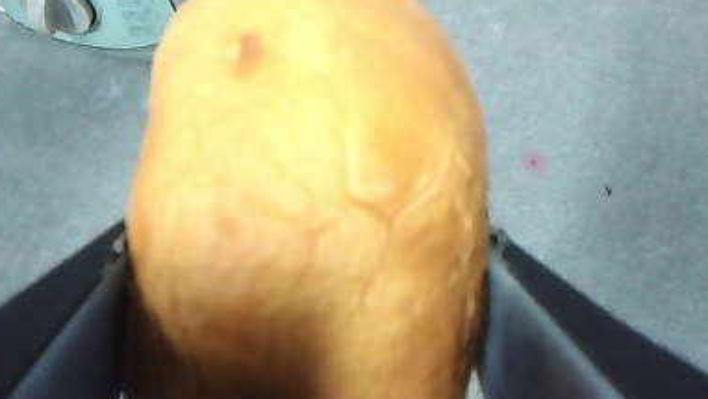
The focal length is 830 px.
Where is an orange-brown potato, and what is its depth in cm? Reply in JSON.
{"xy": [306, 214], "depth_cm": 9.6}
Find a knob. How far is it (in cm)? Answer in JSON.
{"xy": [54, 8], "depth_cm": 38.4}
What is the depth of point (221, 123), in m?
0.101
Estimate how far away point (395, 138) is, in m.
0.100
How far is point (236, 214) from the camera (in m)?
0.096
